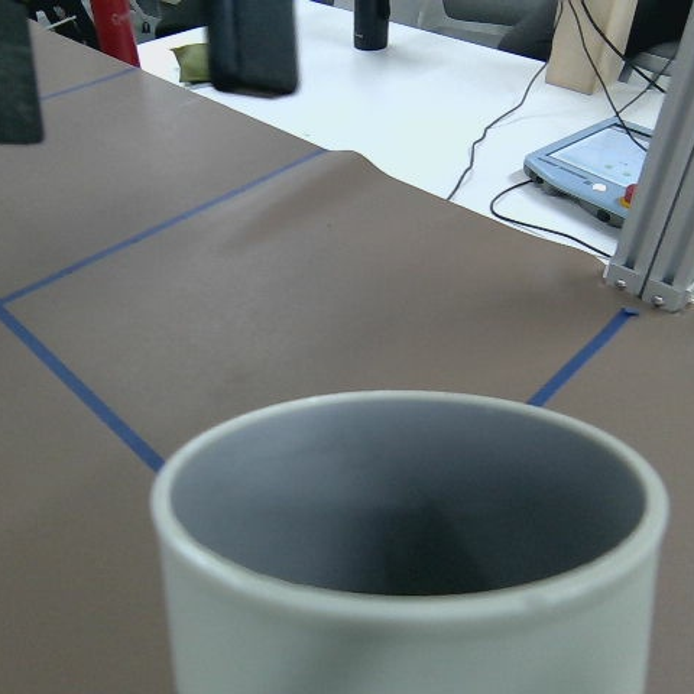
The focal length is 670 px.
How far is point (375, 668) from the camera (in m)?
0.090
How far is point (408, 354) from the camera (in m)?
0.515
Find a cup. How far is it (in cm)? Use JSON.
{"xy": [382, 541], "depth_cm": 15.5}
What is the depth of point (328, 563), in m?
0.153
